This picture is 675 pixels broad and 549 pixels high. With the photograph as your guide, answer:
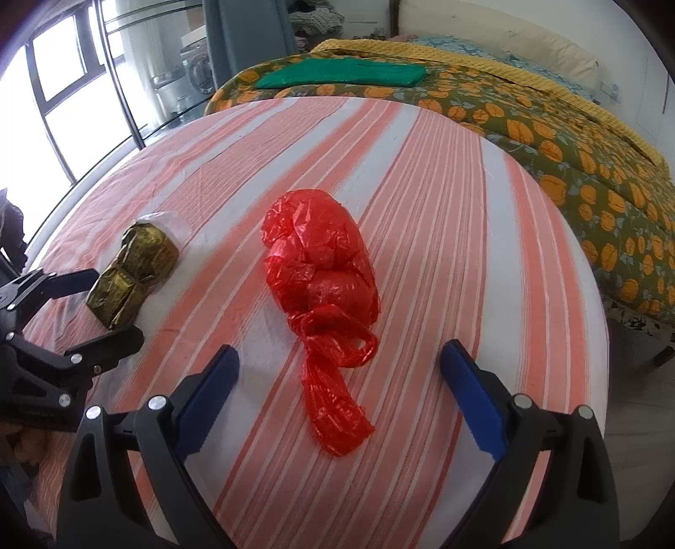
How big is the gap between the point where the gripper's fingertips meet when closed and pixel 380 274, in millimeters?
46

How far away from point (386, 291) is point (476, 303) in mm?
50

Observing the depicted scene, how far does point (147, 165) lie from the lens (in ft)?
0.908

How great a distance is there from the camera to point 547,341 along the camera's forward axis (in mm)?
105

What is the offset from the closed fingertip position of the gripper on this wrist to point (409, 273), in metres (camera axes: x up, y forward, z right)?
(0.040, 0.009, 0.038)

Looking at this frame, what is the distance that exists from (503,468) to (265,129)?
0.361m

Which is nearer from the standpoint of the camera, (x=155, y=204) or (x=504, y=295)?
(x=504, y=295)

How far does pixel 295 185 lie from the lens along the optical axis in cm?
19.5

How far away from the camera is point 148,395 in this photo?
102 millimetres

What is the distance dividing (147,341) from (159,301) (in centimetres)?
2.8

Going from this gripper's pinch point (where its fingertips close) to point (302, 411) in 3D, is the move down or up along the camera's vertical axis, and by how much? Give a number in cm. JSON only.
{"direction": "down", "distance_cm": 1.9}

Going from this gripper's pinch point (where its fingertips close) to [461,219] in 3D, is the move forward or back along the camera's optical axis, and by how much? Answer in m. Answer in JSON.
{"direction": "forward", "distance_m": 0.032}

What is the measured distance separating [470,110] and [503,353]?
0.376 metres

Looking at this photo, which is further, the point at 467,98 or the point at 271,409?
the point at 467,98

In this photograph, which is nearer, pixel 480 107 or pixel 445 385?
pixel 445 385

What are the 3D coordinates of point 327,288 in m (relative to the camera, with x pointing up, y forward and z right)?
(-0.003, 0.099, -0.004)

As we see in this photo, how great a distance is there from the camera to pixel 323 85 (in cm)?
37.1

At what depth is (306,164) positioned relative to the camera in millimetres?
214

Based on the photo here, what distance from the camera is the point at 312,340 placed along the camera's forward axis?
96mm

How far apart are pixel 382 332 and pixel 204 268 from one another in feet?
0.375

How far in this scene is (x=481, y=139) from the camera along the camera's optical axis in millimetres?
244

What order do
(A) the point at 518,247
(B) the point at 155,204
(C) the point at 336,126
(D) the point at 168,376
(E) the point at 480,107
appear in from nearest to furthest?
(D) the point at 168,376 → (A) the point at 518,247 → (B) the point at 155,204 → (C) the point at 336,126 → (E) the point at 480,107

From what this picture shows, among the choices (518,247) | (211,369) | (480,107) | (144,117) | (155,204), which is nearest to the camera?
(211,369)

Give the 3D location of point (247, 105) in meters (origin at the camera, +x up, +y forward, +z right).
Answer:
(0.311, 0.368, -0.161)

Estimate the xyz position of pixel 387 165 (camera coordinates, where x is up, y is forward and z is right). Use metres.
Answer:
(0.099, 0.206, 0.043)

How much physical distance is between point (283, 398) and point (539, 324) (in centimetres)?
13.9

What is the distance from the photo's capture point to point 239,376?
0.110 meters
